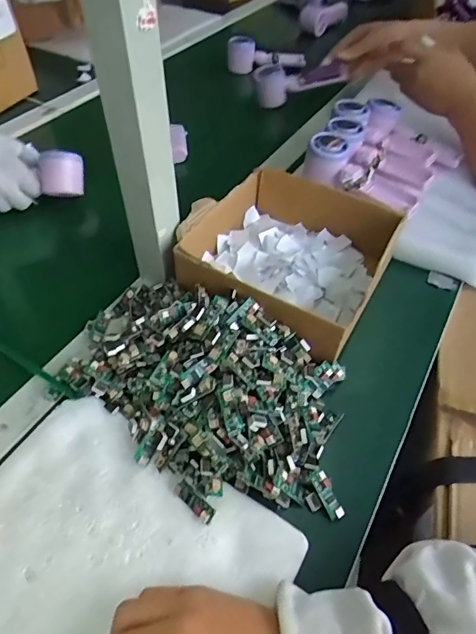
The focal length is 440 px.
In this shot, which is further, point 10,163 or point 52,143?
point 52,143

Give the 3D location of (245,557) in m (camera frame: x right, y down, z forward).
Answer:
(0.005, 0.181, 0.330)

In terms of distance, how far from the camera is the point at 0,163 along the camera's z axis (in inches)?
21.97

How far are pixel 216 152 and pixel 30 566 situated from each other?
2.901ft

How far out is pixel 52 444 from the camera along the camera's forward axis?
38.6 cm

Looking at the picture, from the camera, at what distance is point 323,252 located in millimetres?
520

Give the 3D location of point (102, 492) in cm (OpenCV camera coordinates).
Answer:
(-11.2, 14.5, 36.1)

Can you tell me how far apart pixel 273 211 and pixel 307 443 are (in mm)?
329

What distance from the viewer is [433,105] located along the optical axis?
2.062 feet

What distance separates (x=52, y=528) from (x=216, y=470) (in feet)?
0.44

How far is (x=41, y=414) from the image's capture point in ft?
1.35

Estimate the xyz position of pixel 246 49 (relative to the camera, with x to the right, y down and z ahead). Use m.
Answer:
(0.017, -0.524, 0.857)

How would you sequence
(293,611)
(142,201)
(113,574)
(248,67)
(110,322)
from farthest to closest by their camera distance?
(248,67) > (110,322) > (142,201) > (113,574) > (293,611)

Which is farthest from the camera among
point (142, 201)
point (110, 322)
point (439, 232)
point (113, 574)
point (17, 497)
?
point (439, 232)

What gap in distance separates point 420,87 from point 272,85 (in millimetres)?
268

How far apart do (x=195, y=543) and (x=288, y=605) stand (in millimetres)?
83

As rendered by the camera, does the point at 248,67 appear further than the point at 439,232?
Yes

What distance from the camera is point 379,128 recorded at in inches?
25.52

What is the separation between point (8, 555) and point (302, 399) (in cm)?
27.0

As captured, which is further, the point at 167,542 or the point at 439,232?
the point at 439,232

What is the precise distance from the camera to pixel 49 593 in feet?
1.02

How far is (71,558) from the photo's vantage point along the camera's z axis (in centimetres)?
32.7

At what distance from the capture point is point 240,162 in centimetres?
96.1
